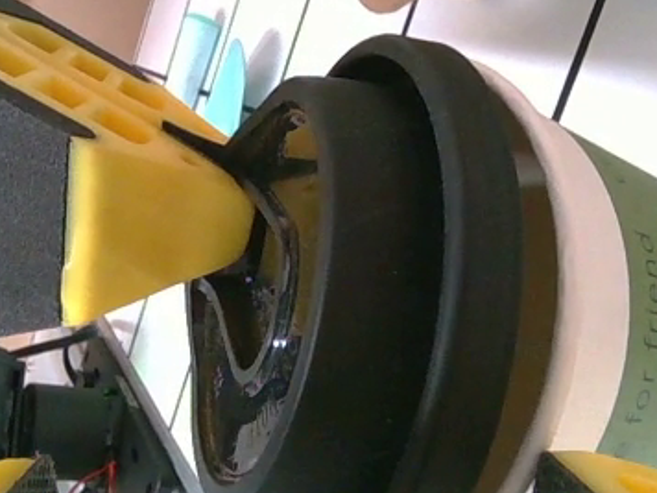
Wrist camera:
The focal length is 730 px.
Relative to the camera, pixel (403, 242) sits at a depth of 8.9 cm.
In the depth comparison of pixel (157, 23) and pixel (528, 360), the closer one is pixel (528, 360).
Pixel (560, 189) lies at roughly 9.7 cm from the camera.
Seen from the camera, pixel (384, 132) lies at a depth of 9.6 cm.
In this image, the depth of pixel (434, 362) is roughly 8.3 cm.
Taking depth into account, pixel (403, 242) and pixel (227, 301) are 5.6 cm apart.
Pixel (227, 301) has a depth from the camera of 13.6 cm.
